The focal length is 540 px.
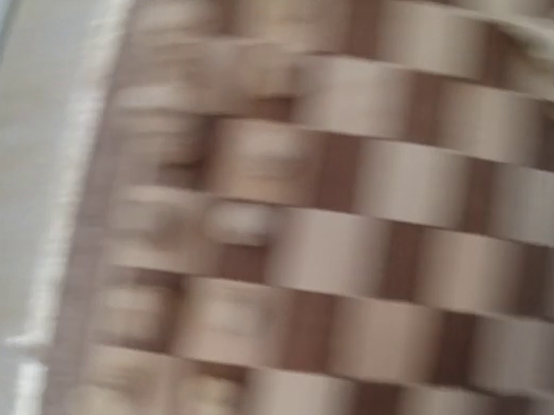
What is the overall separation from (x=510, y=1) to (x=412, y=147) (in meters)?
0.084

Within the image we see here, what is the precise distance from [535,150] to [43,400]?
222 millimetres

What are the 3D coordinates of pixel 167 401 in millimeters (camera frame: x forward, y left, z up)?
(192, 40, -73)

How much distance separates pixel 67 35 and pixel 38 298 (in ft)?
0.387

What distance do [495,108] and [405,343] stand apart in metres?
0.103

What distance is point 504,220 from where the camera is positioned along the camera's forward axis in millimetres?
211

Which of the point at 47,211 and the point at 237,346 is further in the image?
the point at 47,211

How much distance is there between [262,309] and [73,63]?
136 millimetres

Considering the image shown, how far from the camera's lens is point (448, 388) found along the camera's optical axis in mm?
202

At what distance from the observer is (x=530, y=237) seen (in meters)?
0.211

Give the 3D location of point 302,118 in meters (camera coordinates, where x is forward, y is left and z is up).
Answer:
(0.207, -0.010, 0.034)

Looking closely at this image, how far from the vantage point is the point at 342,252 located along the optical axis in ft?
0.667

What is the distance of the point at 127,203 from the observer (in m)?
0.199

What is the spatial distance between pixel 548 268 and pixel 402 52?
0.108m

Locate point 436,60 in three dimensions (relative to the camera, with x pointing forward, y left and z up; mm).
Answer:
(213, -65, 60)

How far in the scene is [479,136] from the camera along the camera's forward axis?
0.697ft

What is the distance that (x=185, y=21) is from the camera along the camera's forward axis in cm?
20.7

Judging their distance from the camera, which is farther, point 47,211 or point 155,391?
point 47,211

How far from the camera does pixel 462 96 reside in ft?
0.699

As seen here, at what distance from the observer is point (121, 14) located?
0.211 metres
